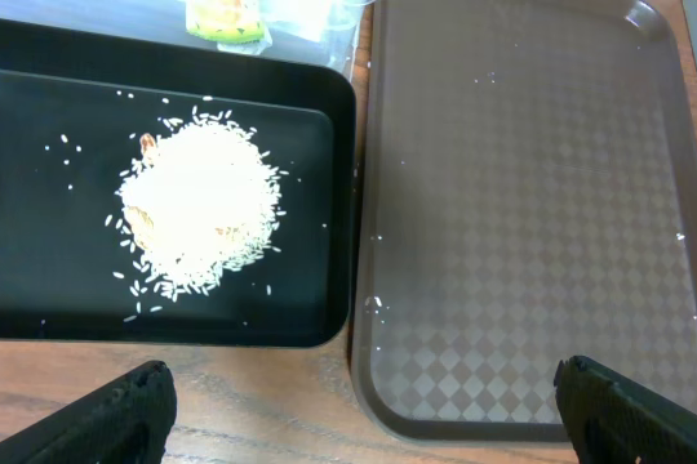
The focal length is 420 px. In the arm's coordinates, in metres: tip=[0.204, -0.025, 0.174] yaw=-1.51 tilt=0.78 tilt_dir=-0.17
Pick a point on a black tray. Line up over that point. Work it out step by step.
Black tray: at (40, 77)
Where the gripper would land: (297, 368)
Gap right in the picture: about -0.185 m
Gap up in the picture: about 0.189 m
Picture right, in the arm's axes = (cos(yaw), sin(yaw)) = (cos(-1.51), sin(-1.51)) = (0.061, -0.998)
Picture up, in the arm's axes = (-sin(yaw), cos(yaw)) = (0.998, 0.061)
Move = gap right * picture right + gap up * picture up = -0.185 * (0.061, -0.998) + 0.189 * (0.998, 0.061) = (0.177, 0.196) m
New position = tip + move = (0.204, -0.025) + (0.177, 0.196) = (0.381, 0.171) m
Distance to move = sqrt(0.177^2 + 0.196^2) = 0.264 m
Lined up before the move (within 0.02 m)? 0.264 >= 0.02, so no
